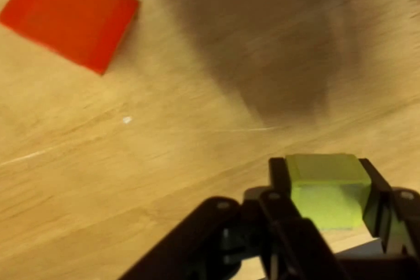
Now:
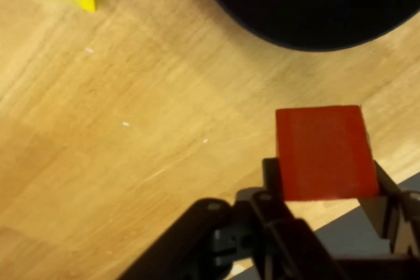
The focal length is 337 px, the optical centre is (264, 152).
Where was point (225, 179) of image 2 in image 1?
[145, 188]
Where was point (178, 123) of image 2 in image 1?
[84, 75]
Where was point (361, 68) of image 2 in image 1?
[393, 68]
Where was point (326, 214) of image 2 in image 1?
hidden
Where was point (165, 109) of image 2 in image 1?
hidden
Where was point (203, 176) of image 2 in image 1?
[110, 176]
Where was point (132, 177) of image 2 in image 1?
out of view
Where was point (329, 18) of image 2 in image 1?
out of view
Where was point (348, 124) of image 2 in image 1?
moved
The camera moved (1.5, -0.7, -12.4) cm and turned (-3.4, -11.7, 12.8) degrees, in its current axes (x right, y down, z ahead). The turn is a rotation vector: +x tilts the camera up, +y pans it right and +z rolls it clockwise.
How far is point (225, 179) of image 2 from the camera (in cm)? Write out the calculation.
In image 1: (145, 188)
Lens distortion: small
Corrected for the turn = (145, 188) rotated by (3.4, 11.7, -12.8) degrees = (226, 183)
Disparity in y = 183 − 179 = 4 px, too small to triangulate
Depth by eye ≈ 37.9 cm
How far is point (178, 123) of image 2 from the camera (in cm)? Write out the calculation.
In image 1: (84, 75)
Lens distortion: small
Corrected for the turn = (84, 75) rotated by (3.4, 11.7, -12.8) degrees = (149, 93)
Disparity in y = 93 − 123 = -30 px
Pixels from centre = 93 − 152 = -59 px
Depth = (focal length × move down − pixels from centre × move ahead) ÷ disparity = (337 × (-0.7) − (-59) × (-12.4)) ÷ (-30) = (-235.9 − 731.6) ÷ (-30) = -967.5 ÷ (-30) = 32.2 cm
